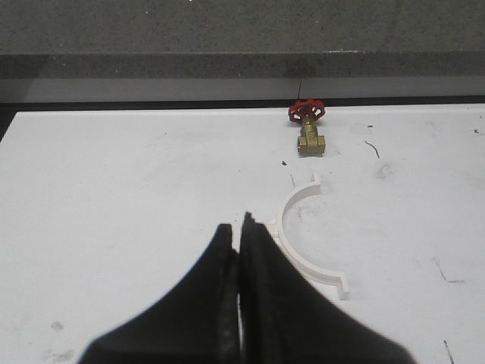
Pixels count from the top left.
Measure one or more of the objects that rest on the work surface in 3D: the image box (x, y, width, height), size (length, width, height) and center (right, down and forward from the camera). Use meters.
- brass valve with red handle: [289, 99, 36, 56], [0.079, 0.051, 0.044], [0.087, -0.076, 0.497] m

